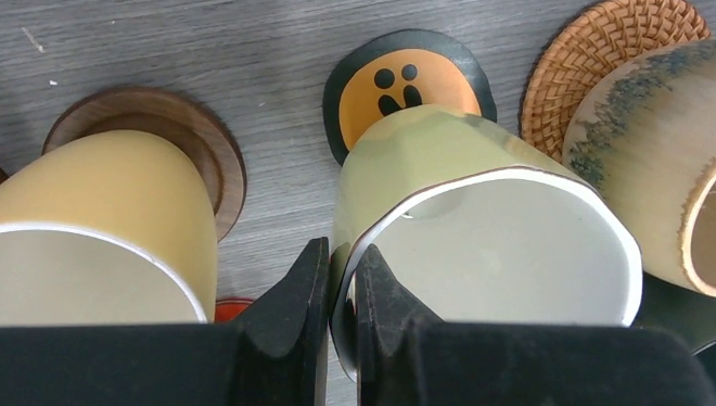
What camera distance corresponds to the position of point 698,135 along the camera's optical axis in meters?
0.165

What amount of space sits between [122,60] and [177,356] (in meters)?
0.197

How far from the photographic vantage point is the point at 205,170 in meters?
0.216

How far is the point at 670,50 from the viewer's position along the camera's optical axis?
19.3 cm

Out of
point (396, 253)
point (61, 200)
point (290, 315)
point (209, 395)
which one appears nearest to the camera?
point (209, 395)

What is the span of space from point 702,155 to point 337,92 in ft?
0.472

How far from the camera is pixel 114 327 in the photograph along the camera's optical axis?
0.034 metres

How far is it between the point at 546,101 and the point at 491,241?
98mm

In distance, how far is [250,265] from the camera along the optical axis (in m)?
0.253

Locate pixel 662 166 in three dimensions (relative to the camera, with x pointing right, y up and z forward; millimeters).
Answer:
(111, 13, 172)

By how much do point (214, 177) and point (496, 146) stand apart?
13.8cm

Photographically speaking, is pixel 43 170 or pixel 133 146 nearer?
pixel 43 170

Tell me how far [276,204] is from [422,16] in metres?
0.115

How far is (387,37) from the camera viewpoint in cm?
21.0

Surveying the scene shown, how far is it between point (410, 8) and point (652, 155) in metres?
0.116

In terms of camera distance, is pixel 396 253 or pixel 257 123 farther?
pixel 257 123

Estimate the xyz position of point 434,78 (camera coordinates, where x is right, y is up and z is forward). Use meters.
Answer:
(0.036, 0.059, 0.223)

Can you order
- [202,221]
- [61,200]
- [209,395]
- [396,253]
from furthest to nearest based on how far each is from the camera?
[396,253]
[202,221]
[61,200]
[209,395]

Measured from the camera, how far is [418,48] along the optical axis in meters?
0.215

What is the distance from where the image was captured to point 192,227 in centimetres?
15.0

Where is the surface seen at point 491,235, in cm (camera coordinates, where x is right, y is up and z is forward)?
(5.1, -1.2, 18.1)

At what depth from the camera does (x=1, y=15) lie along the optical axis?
0.582 ft

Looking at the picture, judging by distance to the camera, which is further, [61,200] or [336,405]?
[336,405]
